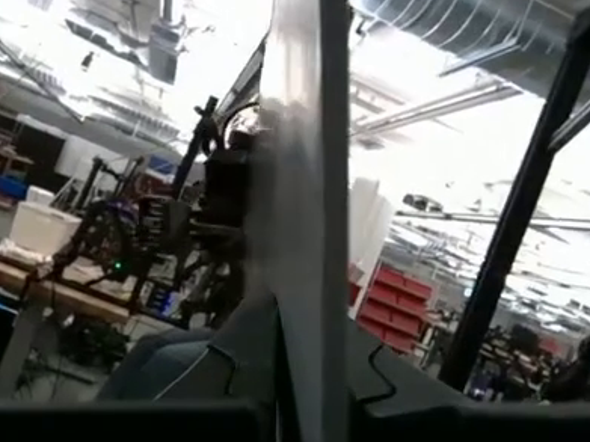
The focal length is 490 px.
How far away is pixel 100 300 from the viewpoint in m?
2.034

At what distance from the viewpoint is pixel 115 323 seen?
6.626 feet

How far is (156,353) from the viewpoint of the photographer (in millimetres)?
2428

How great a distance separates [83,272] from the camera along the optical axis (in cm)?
218.9

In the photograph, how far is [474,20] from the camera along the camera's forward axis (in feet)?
8.172

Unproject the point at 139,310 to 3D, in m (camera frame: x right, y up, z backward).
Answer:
(-0.713, -0.407, -2.167)

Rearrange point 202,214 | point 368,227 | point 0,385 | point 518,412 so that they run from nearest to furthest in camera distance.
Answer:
point 518,412, point 202,214, point 0,385, point 368,227

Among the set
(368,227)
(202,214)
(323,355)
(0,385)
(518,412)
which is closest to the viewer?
(518,412)

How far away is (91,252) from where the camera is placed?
2.387m

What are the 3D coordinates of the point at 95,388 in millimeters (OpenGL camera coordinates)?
(-1221, -1026, -2860)

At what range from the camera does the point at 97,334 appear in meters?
3.190

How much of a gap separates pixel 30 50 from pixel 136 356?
3.709 meters

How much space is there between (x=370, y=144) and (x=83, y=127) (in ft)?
9.593

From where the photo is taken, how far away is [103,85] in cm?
486.6

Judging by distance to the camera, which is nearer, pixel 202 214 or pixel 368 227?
pixel 202 214

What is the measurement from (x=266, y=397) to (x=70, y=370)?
3325 millimetres

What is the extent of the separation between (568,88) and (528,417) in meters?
0.868

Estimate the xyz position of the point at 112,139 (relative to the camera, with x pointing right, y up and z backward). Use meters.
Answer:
(-1.911, 0.852, -4.919)

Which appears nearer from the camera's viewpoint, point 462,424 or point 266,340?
point 462,424

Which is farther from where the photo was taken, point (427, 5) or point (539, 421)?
point (427, 5)

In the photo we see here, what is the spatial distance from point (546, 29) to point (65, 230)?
254.8 cm

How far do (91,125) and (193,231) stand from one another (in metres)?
4.895

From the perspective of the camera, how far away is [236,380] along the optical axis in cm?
6.2
